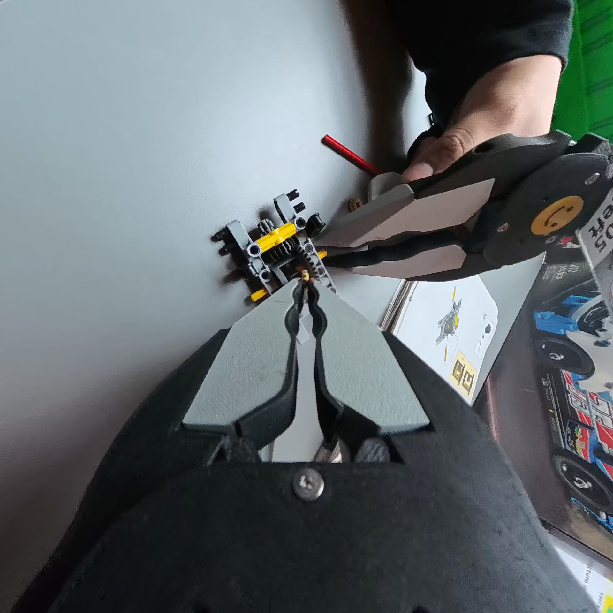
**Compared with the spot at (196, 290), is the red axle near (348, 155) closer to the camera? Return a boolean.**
false

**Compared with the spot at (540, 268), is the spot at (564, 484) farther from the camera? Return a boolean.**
false

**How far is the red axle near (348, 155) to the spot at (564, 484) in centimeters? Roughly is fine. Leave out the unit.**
36

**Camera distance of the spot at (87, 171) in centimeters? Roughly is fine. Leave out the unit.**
12

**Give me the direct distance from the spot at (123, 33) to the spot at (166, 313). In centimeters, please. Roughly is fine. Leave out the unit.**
13

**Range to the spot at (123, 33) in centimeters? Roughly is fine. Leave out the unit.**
12

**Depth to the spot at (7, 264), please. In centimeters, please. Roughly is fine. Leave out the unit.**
10

